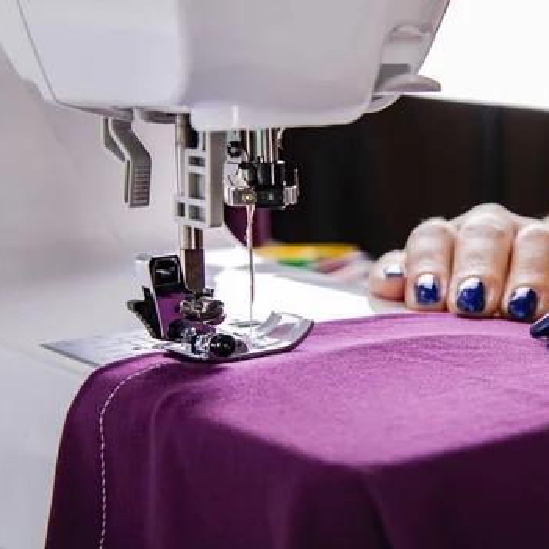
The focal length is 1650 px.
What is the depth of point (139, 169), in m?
0.411
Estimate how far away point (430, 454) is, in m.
0.312
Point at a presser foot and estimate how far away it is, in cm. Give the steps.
Location: (205, 319)
Edge pixels: (132, 301), (293, 349)
Apparent span = √((293 − 132)² + (349 − 301)²) = 168 px
Physical span ≈ 3.9 cm
Distance = focal length × physical span / apparent span = 1650 × 3.9 / 168 = 38.3 cm
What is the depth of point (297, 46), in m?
0.364
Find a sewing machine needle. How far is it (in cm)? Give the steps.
Location: (251, 265)
Edge pixels: (249, 205), (251, 337)
Apparent span = √((251 − 249)² + (337 − 205)²) = 132 px
Physical span ≈ 3.1 cm
Distance = focal length × physical span / apparent span = 1650 × 3.1 / 132 = 38.8 cm
